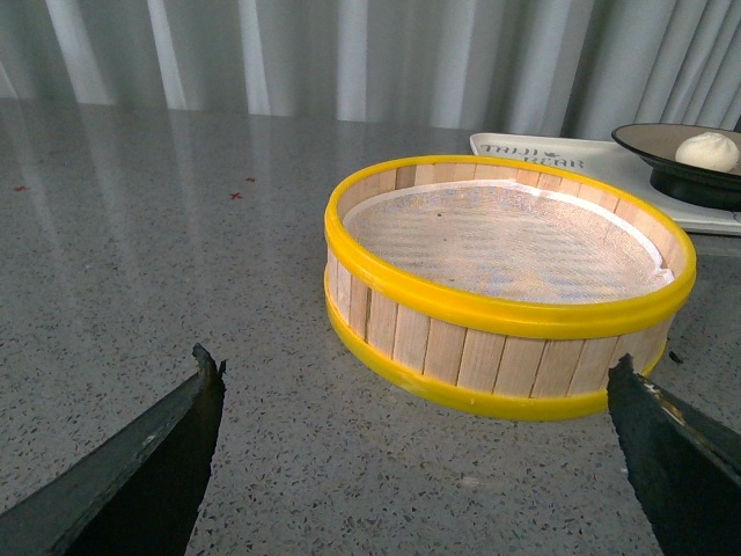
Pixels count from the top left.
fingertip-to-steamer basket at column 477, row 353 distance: 121 millimeters
